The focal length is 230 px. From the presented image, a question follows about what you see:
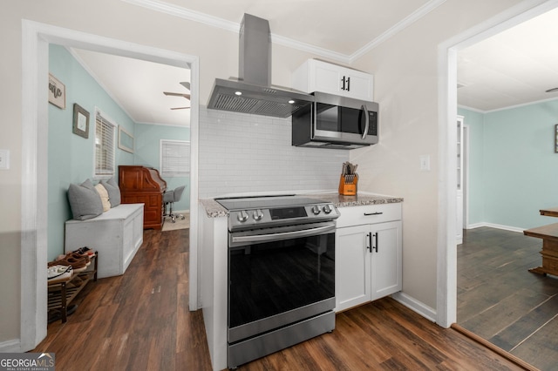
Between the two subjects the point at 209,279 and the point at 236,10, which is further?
the point at 236,10

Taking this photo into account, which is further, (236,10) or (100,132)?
(100,132)

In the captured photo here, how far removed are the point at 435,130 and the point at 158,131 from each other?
694 cm

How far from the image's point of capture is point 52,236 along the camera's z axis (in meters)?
2.32

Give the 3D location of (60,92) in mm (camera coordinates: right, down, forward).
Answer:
(-2366, -1006, 2510)

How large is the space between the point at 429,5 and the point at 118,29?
2.48m

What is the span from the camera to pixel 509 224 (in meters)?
4.81

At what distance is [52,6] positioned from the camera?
5.31ft

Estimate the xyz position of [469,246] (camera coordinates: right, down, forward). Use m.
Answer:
(3.05, 0.98, 3.71)

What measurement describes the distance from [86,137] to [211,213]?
3.13 m

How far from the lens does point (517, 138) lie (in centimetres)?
467

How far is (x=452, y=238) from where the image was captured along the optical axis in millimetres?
1804

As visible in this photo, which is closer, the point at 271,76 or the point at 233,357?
the point at 233,357

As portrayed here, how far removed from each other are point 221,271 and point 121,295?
1.60 metres

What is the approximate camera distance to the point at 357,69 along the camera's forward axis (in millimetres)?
2693

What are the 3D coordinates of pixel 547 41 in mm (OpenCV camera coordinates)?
(2862, -1535, 2465)

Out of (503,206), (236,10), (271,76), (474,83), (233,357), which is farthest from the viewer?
(503,206)

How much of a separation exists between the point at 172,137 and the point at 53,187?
4.86 meters

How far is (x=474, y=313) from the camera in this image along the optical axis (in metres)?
1.93

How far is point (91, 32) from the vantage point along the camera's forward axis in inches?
67.5

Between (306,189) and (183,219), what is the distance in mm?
4827

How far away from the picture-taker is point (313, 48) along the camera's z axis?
2.52 metres

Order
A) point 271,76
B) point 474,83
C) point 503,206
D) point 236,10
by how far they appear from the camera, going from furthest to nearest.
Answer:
point 503,206 → point 474,83 → point 271,76 → point 236,10
